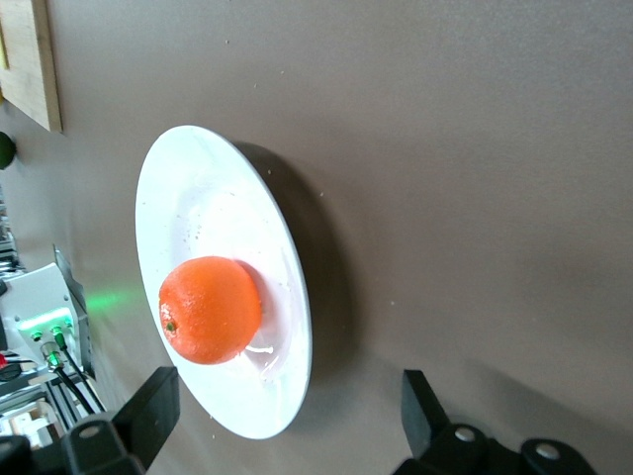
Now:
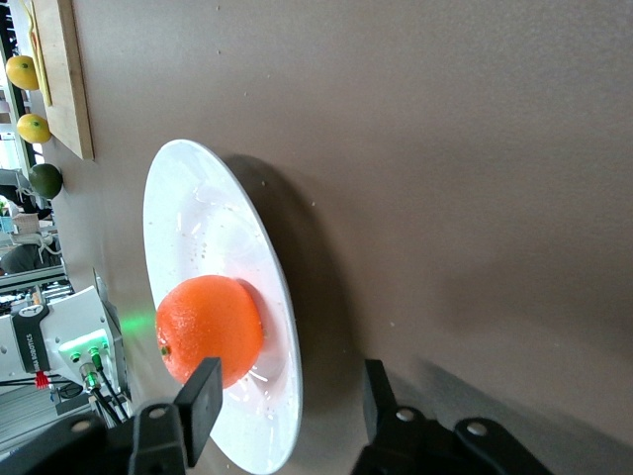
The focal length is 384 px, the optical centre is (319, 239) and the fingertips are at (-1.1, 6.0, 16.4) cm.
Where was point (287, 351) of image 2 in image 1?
[287, 328]
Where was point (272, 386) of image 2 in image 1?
[270, 360]
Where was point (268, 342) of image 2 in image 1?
[266, 319]
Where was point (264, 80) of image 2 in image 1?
[277, 75]
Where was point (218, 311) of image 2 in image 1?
[224, 290]
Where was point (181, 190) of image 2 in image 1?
[181, 173]
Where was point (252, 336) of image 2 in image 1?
[253, 314]
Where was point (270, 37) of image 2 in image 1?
[286, 35]
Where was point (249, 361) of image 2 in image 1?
[250, 337]
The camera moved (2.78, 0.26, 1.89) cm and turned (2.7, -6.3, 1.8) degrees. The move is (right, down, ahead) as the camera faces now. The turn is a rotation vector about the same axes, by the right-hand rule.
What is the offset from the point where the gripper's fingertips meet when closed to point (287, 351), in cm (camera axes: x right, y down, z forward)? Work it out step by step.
Match in image 1: (287, 328)
Lens distortion: small
With the camera's turn undone = (287, 328) rotated by (-2.7, 6.3, -1.8) degrees = (332, 347)
Parallax in x = 332 − 287 = 45 px
Pixels from centre = 332 − 319 = 13 px
Depth = (focal length × move right − pixels from centre × move ahead) / parallax = (384 × 2.78 − 13 × 1.89) / 45 = (1067.52 − 24.57) / 45 = 1042.95 / 45 = 23.2 cm
Right of the camera = (x − centre x) × depth / focal length = (287 − 319) × 23.2 / 384 = -1.9 cm
Down from the camera = (y − centre y) × depth / focal length = (351 − 239) × 23.2 / 384 = 6.8 cm
Offset = (right, down, depth) − fingertips = (-1.9, 6.8, 23.2) − (-1.1, 6.0, 16.4) = (-0.8, 0.8, 6.8) cm
Between the fingers? no
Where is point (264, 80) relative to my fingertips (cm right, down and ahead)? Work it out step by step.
Match in image 1: (277, 75)
Lens distortion: small
With the camera's turn undone = (277, 75) rotated by (-2.7, 6.3, -1.8) degrees = (315, 98)
Parallax in x = 315 − 264 = 51 px
Pixels from centre = 315 − 319 = -4 px
Depth = (focal length × move right − pixels from centre × move ahead) / parallax = (384 × 2.78 − (-4) × 1.89) / 51 = (1067.52 − (-7.56)) / 51 = 1075.08 / 51 = 21.1 cm
Right of the camera = (x − centre x) × depth / focal length = (264 − 319) × 21.1 / 384 = -3.0 cm
Down from the camera = (y − centre y) × depth / focal length = (80 − 239) × 21.1 / 384 = -8.7 cm
Offset = (right, down, depth) − fingertips = (-3.0, -8.7, 21.1) − (-1.1, 6.0, 16.4) = (-1.9, -14.7, 4.7) cm
Between the fingers? no
